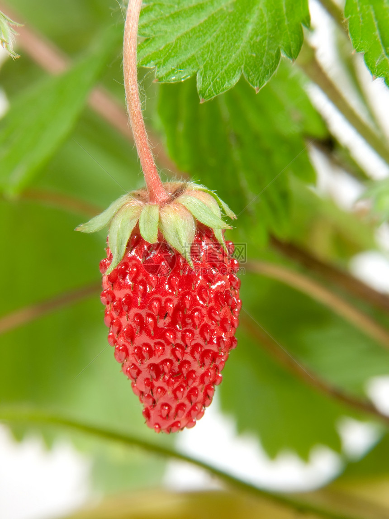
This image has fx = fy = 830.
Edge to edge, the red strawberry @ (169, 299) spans 0.4 inches.
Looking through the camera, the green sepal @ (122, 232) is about 2.4 inches away.
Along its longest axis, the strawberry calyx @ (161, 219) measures 0.4 inches.
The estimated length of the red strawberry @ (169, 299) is 0.7 inches.
